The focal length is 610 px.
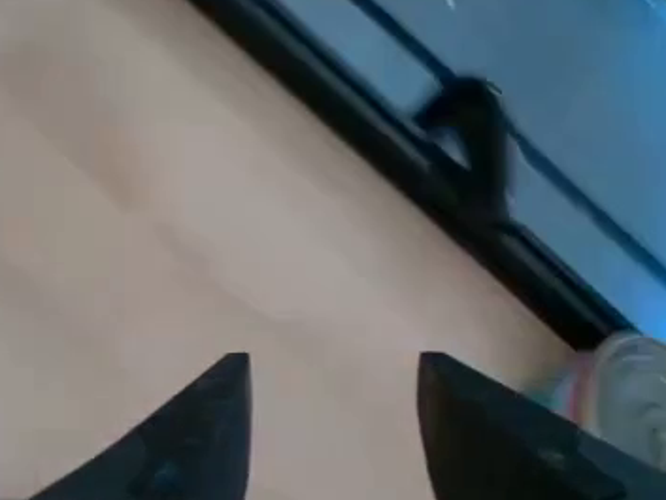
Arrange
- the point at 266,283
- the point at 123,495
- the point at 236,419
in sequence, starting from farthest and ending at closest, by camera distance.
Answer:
the point at 266,283 > the point at 236,419 > the point at 123,495

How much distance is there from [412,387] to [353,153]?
112mm

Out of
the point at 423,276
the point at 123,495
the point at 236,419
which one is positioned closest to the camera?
the point at 123,495

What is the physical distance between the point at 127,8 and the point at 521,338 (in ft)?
0.771

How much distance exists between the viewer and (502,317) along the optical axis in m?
0.298

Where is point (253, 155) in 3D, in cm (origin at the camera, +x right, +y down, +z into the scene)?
(-3.5, -4.1, 26.7)

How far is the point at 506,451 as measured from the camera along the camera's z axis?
74 millimetres

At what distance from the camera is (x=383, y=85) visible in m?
0.302

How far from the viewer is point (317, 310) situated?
25.1cm

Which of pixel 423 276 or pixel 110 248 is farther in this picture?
pixel 423 276

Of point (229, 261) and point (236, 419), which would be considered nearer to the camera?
point (236, 419)

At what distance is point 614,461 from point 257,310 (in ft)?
0.590

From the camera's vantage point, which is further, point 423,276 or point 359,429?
point 423,276

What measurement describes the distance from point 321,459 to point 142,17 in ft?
0.662

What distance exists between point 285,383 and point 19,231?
11.1 cm

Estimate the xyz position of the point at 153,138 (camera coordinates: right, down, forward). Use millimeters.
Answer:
(-73, -45, 247)

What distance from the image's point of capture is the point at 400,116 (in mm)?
296

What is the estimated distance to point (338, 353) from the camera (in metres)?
0.248

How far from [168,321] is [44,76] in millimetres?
110

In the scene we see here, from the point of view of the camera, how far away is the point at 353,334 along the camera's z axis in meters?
0.255

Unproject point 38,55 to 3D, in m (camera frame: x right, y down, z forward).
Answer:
(-0.117, -0.077, 0.237)

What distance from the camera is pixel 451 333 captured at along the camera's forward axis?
0.918ft

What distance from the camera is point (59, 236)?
0.697ft
